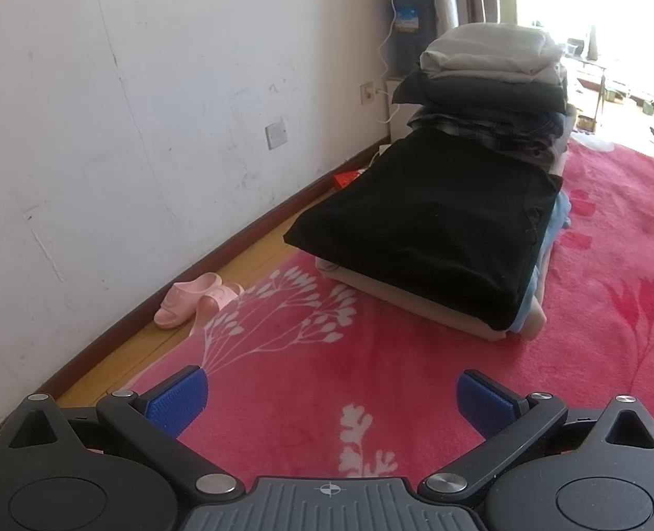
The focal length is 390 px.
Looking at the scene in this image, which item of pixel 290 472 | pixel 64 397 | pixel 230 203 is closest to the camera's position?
pixel 290 472

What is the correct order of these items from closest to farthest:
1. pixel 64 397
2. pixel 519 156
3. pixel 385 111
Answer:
pixel 519 156 < pixel 64 397 < pixel 385 111

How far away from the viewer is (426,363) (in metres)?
0.341

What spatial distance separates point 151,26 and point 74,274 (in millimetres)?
718

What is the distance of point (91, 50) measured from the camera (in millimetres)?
734

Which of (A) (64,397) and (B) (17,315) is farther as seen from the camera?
(A) (64,397)

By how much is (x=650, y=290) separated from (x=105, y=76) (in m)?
1.186

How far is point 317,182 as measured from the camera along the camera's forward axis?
1554mm

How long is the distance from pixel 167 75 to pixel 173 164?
272mm

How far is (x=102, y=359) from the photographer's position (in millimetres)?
1051

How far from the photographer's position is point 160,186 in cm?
106.1

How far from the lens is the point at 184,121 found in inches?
40.81

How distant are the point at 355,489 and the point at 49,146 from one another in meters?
1.048

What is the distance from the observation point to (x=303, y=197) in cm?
153.1

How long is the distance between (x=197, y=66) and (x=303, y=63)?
1.402 ft

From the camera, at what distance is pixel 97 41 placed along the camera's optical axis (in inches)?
28.94

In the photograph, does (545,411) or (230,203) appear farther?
(230,203)

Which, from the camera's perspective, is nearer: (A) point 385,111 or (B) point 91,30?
(B) point 91,30

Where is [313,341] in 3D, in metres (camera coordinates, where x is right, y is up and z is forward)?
(-0.014, -0.075, 0.381)

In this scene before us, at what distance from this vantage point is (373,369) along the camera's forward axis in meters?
0.345

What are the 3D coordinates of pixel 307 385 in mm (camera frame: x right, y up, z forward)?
(-18, -109, 342)

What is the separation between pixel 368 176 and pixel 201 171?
33.27 inches

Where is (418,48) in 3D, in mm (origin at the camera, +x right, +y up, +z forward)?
(379, 913, 1417)
